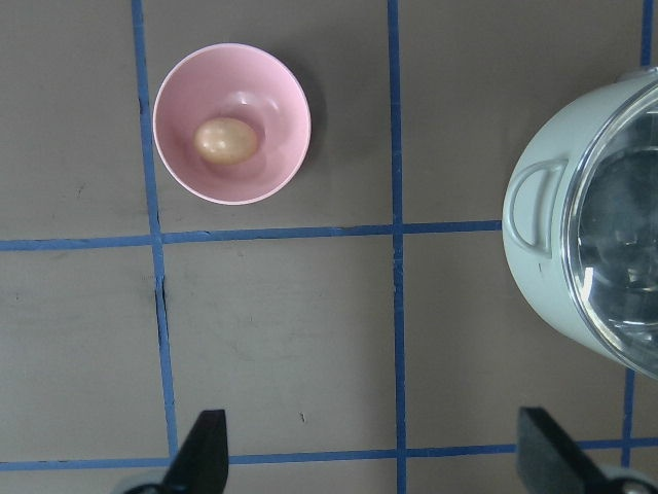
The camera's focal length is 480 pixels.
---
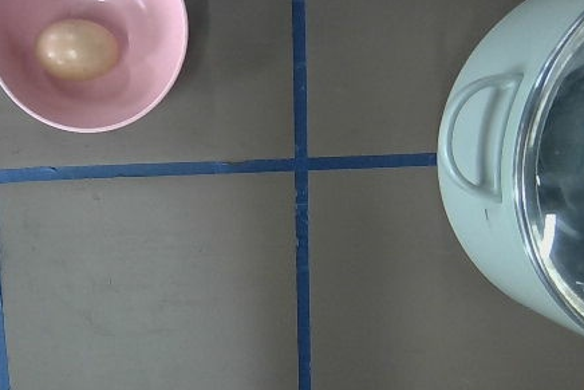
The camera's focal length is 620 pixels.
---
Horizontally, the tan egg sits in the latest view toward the left.
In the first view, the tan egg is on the left.
